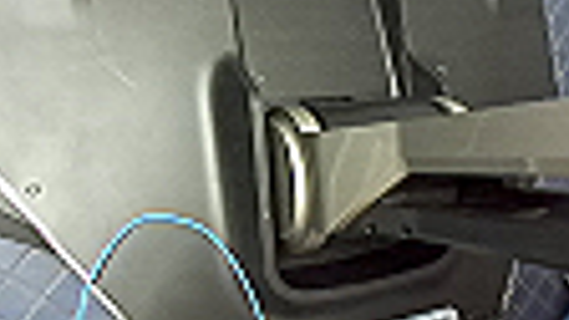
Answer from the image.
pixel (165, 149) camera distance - 387 mm
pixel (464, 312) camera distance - 480 mm
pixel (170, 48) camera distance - 399 mm
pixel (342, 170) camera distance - 298 mm
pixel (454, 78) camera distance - 504 mm
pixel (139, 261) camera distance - 365 mm
